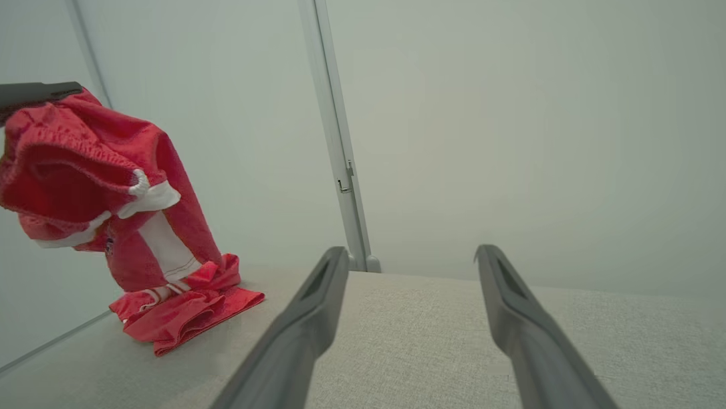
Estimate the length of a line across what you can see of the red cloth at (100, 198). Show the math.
True size ≈ 27.9 cm
Edges: (43, 105), (186, 340)
Apparent size = sqrt((186 - 43)^2 + (340 - 105)^2) = 275 px
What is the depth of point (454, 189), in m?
0.698
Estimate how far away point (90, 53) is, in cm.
103.9
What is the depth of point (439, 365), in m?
0.306
